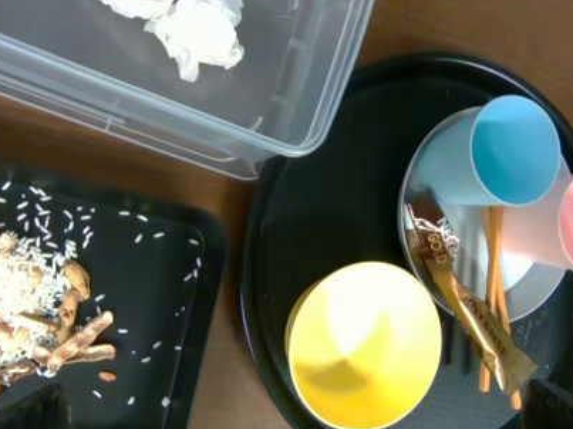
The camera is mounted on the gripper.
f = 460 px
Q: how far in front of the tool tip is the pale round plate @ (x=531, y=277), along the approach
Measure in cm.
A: 29.7cm ahead.
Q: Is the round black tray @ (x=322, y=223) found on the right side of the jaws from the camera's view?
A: Yes.
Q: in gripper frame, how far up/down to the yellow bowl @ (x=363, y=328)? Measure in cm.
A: The gripper's vertical error to the yellow bowl @ (x=363, y=328), expressed in its own frame, is 15.3cm down.
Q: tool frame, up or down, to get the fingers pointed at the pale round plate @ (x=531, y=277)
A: In the gripper's own frame, pointing straight at the pale round plate @ (x=531, y=277) requires the gripper to move down.
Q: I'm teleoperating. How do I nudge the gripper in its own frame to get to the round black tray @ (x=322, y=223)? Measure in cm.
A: Go 1.8cm to the right, 7.4cm down and 26.4cm forward.
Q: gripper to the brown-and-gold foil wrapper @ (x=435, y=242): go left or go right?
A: right
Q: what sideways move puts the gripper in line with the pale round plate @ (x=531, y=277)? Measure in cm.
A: About 21.3cm to the right.
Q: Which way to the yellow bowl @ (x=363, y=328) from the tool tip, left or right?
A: The yellow bowl @ (x=363, y=328)? right.
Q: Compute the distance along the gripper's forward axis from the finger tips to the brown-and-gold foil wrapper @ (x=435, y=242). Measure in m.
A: Estimated 0.264m.
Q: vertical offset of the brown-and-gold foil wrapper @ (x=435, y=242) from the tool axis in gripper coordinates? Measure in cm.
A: Go 9.0cm down.
